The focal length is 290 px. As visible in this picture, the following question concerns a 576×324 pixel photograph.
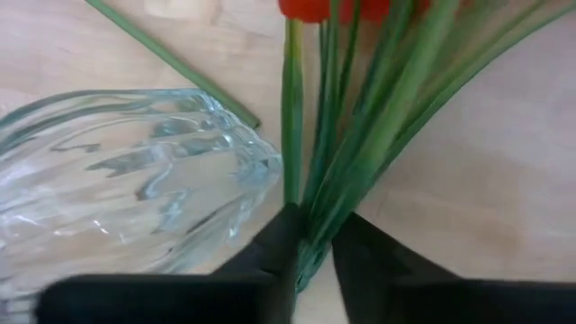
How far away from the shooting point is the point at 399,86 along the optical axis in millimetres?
93

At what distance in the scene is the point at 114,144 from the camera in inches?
4.42

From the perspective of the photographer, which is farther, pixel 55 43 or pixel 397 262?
pixel 55 43

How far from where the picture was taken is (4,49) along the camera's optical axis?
108 millimetres

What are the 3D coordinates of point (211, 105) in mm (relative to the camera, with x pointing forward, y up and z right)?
(104, 21, -28)

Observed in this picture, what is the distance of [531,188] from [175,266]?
0.133m

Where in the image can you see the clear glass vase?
(116, 171)

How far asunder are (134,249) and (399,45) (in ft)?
0.416

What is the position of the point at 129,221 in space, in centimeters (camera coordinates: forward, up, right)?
(11.8, -2.3, -6.5)

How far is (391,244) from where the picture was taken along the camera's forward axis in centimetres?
7.3

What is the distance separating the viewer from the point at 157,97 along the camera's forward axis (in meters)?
0.105

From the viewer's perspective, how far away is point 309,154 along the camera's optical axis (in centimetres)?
10.2

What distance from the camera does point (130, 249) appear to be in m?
0.121

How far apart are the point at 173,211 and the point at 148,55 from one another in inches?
2.31

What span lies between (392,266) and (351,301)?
0.087 ft

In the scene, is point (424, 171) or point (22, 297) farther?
point (22, 297)

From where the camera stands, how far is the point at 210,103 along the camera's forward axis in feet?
0.342

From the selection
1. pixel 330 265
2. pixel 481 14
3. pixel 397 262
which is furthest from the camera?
pixel 330 265
